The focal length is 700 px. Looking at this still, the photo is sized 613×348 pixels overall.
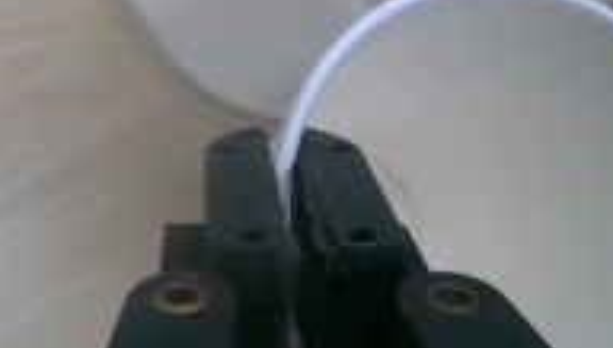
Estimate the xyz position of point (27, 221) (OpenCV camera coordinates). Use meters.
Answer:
(-0.082, 0.014, 0.196)

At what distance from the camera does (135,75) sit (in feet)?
0.769

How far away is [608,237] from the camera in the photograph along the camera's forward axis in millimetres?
174

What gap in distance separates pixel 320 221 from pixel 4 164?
5.70 inches

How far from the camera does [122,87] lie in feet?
0.755

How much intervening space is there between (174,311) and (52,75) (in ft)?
0.559

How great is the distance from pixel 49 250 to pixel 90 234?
0.044 feet

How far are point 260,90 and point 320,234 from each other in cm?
16.5

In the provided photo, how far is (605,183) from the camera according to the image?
174mm

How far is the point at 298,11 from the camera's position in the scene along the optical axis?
27.1cm

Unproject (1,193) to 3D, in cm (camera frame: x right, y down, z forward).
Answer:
(-9.0, 0.6, 19.5)

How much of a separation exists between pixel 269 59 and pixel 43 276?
0.113 meters

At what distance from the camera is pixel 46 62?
0.721ft

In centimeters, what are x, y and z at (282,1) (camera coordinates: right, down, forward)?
(-1.0, -6.7, 27.0)

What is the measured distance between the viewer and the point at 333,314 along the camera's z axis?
0.082 metres

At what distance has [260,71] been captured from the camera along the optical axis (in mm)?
249

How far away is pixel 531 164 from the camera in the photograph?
0.597 feet
